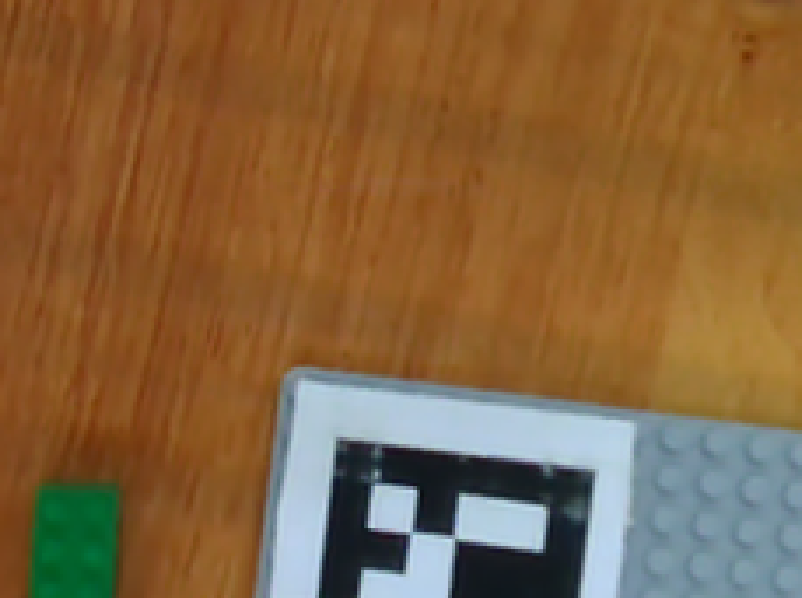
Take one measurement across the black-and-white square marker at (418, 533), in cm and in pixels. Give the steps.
Physical span ~ 6.7 cm
Endpoints: (271, 516), (619, 557)
Span in the image = sqrt((619 - 271)**2 + (557 - 516)**2) = 350 px
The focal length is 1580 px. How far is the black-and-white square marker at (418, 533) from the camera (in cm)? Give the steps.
Depth = focal length * physical span / span in the image = 1580 * 6.7 / 350 = 30.2 cm
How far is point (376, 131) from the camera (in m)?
0.308
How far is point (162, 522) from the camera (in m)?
0.312
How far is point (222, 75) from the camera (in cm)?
30.9
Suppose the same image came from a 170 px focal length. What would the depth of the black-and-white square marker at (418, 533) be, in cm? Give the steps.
Depth = focal length * physical span / span in the image = 170 * 6.7 / 350 = 3.3 cm
